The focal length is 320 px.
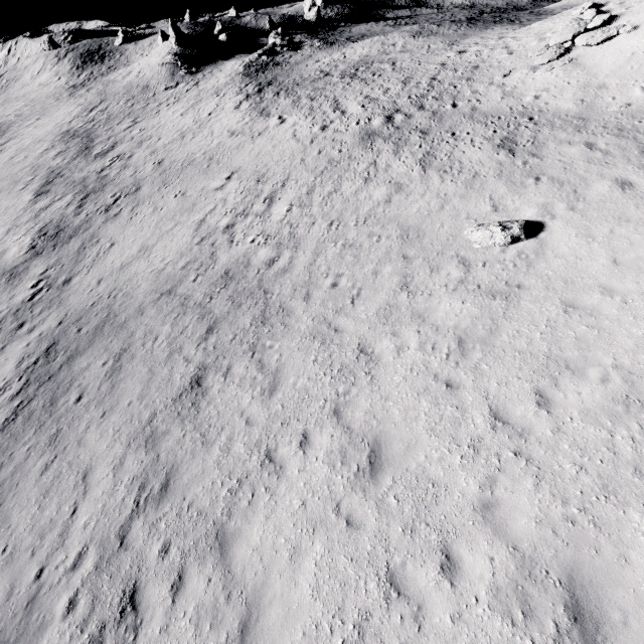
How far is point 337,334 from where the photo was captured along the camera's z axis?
11.1 meters

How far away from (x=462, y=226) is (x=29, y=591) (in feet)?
56.1

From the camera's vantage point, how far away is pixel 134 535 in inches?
325

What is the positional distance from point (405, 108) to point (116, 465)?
80.2ft

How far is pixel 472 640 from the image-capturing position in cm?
534

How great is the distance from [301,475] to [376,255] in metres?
8.73

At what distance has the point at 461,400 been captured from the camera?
816cm

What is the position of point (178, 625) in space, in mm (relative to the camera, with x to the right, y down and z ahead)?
(-3008, 6363, 6754)

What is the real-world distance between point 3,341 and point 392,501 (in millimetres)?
18373

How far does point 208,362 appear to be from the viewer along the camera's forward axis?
1187cm

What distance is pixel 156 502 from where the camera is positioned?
28.6 feet

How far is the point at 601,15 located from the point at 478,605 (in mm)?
28174

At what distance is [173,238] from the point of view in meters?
18.0

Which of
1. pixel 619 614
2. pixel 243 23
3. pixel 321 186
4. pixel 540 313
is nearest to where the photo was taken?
pixel 619 614

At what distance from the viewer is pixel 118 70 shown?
53219 mm

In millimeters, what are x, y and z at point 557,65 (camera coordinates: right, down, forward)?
(12893, -13993, 17594)

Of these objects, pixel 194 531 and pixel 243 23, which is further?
pixel 243 23

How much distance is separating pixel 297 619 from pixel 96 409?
9.51m

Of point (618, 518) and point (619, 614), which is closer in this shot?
point (619, 614)

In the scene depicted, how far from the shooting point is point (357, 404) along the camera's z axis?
9.09 metres

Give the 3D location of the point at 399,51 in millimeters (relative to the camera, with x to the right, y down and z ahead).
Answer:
(7648, -26496, 31578)

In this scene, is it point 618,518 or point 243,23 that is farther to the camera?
point 243,23

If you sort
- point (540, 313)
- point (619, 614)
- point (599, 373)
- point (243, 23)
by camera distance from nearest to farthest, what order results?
point (619, 614)
point (599, 373)
point (540, 313)
point (243, 23)
